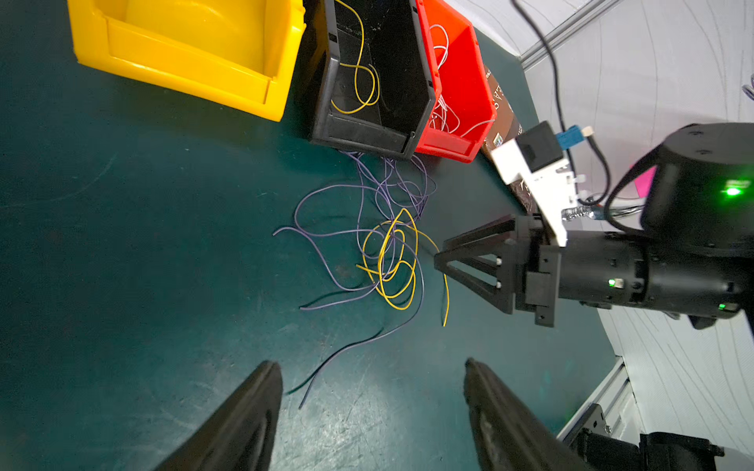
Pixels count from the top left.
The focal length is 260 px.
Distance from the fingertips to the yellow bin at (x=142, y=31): 224 mm.
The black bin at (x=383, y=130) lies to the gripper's right.
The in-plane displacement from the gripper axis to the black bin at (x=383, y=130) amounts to 11 mm right and 50 mm up.
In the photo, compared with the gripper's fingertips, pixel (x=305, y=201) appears higher.
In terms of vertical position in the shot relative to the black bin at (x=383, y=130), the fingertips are further down.
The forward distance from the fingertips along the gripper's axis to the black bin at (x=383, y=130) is 213 mm.
